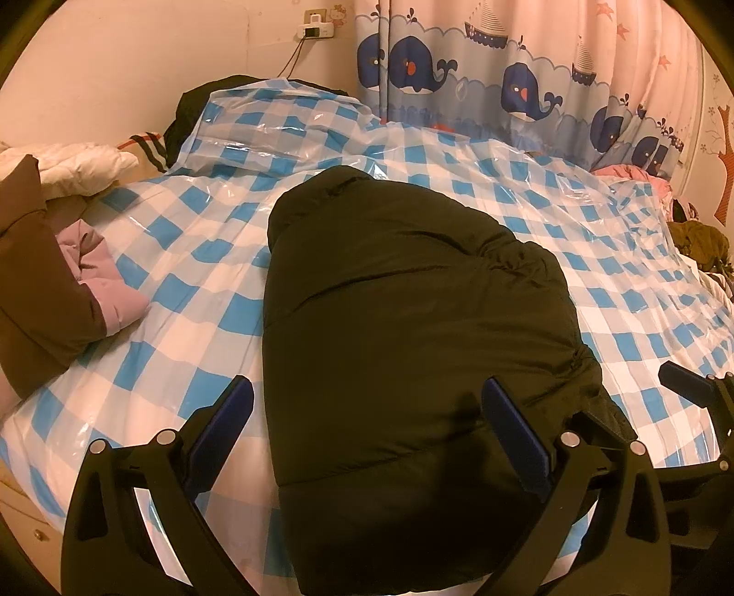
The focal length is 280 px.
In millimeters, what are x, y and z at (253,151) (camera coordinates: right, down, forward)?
(-241, -318, 520)

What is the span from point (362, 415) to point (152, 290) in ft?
1.08

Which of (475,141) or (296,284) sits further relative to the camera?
(475,141)

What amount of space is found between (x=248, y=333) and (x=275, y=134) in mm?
471

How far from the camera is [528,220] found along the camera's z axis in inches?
22.51

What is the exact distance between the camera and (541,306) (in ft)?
0.56

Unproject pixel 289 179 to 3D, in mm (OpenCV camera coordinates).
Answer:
(-159, -255, 550)

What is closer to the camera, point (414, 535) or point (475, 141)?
point (414, 535)

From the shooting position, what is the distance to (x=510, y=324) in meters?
0.15

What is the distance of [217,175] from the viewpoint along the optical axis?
0.51 metres

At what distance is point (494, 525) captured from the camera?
8.5 centimetres

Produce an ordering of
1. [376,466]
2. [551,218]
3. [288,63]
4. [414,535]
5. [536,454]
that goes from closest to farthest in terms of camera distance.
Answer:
[536,454]
[414,535]
[376,466]
[551,218]
[288,63]

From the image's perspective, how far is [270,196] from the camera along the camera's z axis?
51.0cm

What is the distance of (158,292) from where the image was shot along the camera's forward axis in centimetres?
29.5

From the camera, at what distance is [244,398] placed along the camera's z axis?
10.1 cm

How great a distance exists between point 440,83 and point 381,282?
100.9cm

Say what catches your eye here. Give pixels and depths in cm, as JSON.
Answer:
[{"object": "black puffy jacket", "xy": [413, 330], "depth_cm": 15.3}]

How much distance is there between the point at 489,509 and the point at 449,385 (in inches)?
2.59
